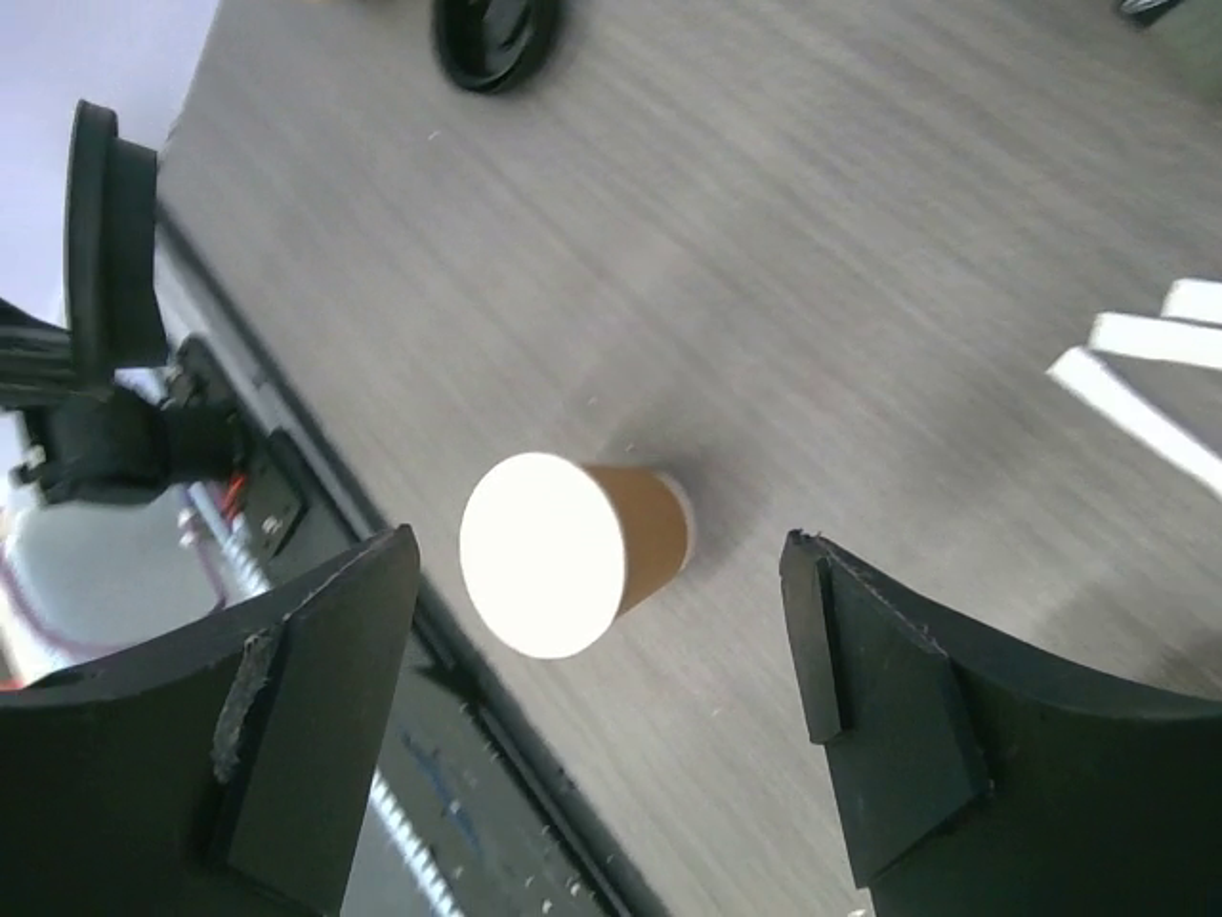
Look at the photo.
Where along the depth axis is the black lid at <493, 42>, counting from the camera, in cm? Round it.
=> 43 centimetres.
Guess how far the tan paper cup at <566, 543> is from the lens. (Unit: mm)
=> 314 millimetres.
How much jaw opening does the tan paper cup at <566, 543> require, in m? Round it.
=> 0.10 metres.
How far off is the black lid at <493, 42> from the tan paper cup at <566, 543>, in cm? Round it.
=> 30 centimetres.
